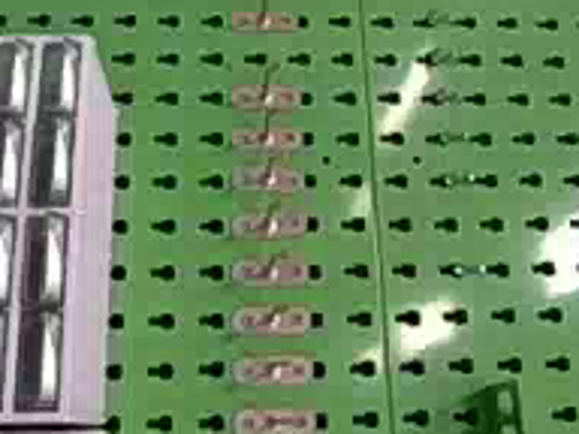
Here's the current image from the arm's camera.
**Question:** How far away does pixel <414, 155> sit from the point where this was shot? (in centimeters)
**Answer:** ~72.5 centimetres.

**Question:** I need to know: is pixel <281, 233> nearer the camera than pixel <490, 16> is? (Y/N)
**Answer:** Y.

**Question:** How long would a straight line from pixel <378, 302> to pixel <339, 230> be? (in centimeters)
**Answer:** ~8.5 centimetres.

